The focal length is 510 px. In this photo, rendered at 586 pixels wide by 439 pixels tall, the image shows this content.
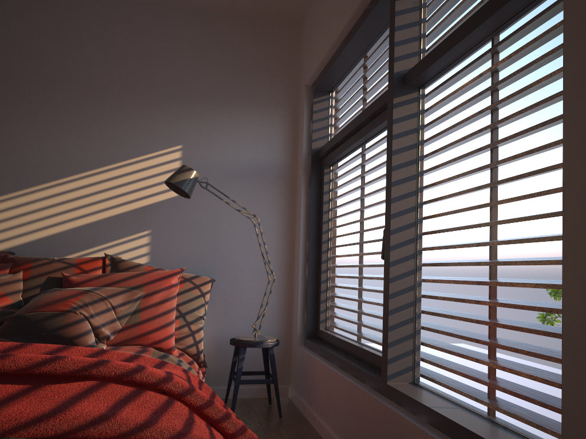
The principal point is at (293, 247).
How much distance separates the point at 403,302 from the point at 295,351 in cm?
167

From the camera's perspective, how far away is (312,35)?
3.62 meters

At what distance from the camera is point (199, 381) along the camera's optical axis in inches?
83.7

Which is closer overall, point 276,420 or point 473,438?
point 473,438

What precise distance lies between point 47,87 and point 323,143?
6.56 ft

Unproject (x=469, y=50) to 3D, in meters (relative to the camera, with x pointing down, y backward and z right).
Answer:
(-0.74, -1.89, 0.66)

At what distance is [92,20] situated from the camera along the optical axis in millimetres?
3667

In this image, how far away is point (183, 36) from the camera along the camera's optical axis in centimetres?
380

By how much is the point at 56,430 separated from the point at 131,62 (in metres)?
2.98

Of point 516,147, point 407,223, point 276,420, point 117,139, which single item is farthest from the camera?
point 117,139

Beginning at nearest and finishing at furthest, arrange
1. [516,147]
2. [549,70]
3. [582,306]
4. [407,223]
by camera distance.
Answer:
1. [582,306]
2. [549,70]
3. [516,147]
4. [407,223]

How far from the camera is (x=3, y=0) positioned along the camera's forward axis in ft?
11.6

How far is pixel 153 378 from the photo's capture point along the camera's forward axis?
173 cm

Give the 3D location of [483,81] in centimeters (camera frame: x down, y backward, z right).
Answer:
(-59, -180, 67)

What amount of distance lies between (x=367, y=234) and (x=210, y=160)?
151 cm

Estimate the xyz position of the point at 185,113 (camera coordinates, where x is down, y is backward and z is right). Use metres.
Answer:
(-1.00, -3.78, -0.80)

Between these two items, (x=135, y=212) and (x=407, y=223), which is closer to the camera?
(x=407, y=223)

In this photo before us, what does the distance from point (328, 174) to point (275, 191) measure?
1.53ft

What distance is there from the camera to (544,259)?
145cm

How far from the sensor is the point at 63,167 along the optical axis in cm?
358

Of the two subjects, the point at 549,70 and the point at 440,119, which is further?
the point at 440,119

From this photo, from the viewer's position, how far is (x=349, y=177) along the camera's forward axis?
3215 mm

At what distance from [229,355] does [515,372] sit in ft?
8.31
